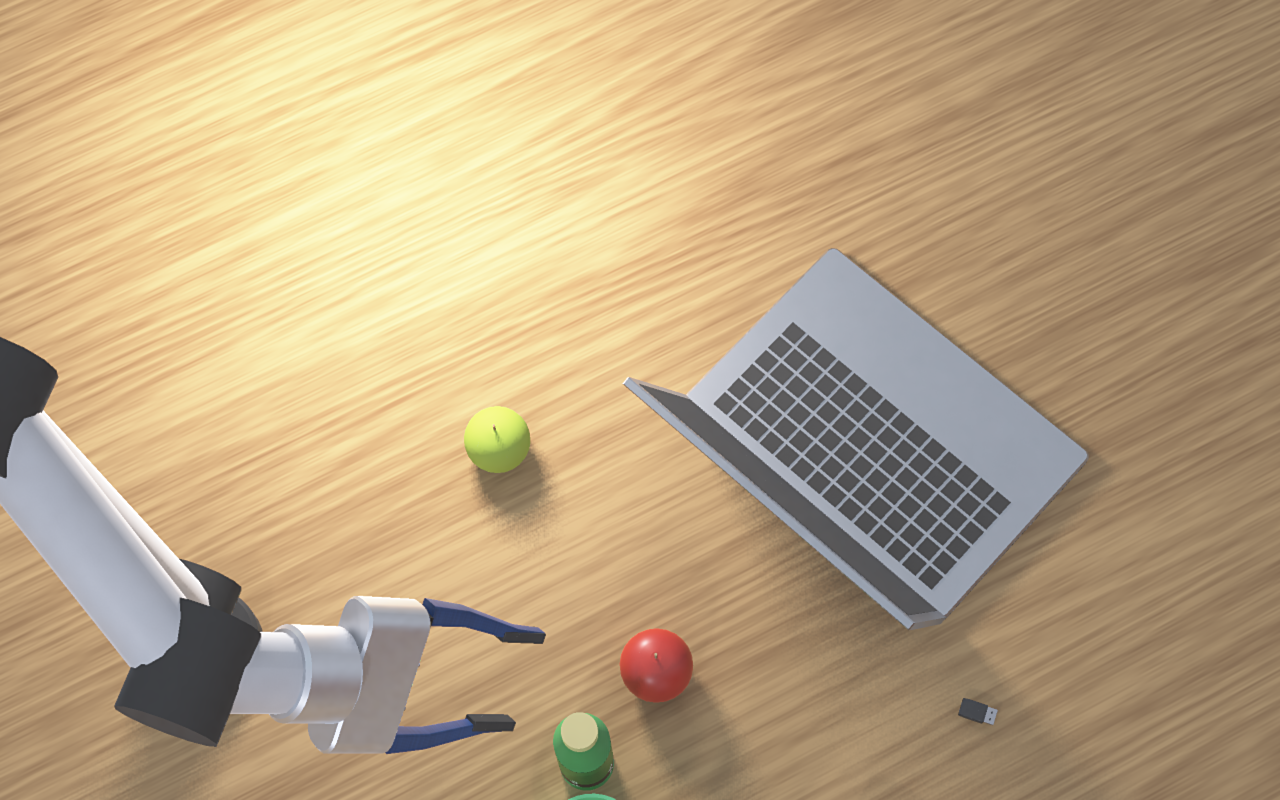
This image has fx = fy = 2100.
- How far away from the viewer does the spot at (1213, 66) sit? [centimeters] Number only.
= 207
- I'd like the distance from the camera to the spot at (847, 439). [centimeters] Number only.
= 193
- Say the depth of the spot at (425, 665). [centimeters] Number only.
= 187
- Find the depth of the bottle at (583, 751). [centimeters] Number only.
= 172
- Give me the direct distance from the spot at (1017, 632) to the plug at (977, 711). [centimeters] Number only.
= 8
